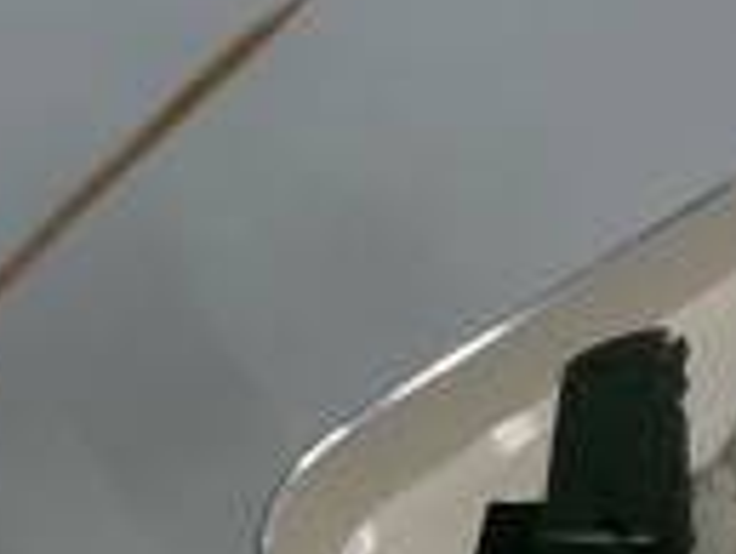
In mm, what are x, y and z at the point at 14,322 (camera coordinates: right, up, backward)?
(-82, -12, -324)

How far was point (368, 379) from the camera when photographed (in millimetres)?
275

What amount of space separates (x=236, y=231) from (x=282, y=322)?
3.9 cm

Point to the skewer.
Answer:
[105,185]

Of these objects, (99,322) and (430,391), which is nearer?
(430,391)

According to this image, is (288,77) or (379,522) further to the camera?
(288,77)

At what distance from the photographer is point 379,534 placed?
243mm

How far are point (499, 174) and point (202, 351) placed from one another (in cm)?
8.2

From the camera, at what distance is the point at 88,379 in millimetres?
302

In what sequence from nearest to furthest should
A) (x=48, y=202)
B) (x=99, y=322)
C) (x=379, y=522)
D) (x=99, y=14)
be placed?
(x=379, y=522) → (x=99, y=322) → (x=48, y=202) → (x=99, y=14)

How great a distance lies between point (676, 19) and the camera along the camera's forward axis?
33.7 centimetres

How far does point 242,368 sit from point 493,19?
0.438 ft

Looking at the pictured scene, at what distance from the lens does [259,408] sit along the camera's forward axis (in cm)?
27.9

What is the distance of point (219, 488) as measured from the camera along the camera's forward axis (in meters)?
0.266

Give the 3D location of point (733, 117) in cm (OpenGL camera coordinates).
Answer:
(9.1, 4.0, -30.2)

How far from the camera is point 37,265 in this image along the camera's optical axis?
33.9cm

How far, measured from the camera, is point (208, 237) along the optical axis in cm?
32.7

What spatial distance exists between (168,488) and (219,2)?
187 millimetres
